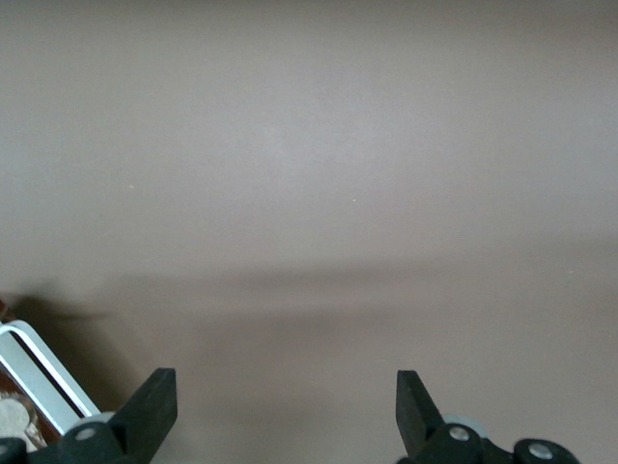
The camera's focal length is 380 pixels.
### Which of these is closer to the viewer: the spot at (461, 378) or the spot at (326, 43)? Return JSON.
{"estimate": "spot at (326, 43)"}

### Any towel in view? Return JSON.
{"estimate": false}

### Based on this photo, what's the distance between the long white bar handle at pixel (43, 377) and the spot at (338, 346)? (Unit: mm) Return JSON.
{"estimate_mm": 385}

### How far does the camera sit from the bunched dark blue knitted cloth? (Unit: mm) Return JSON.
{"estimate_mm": null}

